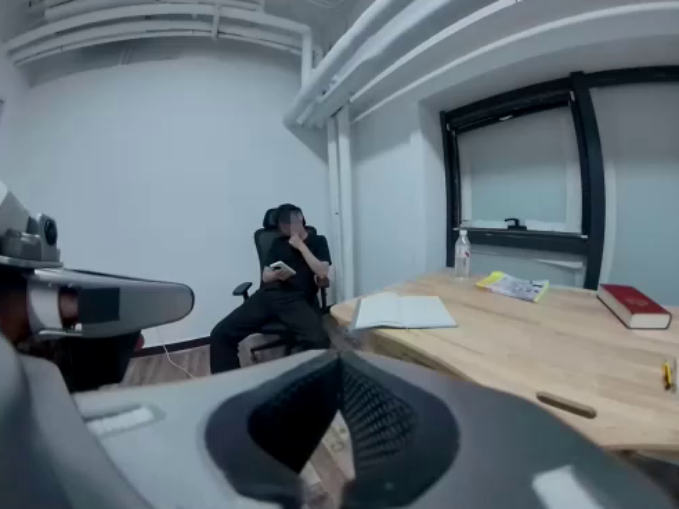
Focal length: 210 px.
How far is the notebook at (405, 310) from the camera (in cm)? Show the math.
Physical size ≈ 30.3 cm
Endpoints: (355, 312), (447, 310)
Size in the image = √((447 - 355)² + (312 - 310)²) = 92 px
Depth = focal length · physical size / size in the image = 210 · 30.3 / 92 = 69.2 cm
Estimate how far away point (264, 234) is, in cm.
166.4
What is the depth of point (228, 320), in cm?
109.1
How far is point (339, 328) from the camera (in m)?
1.987
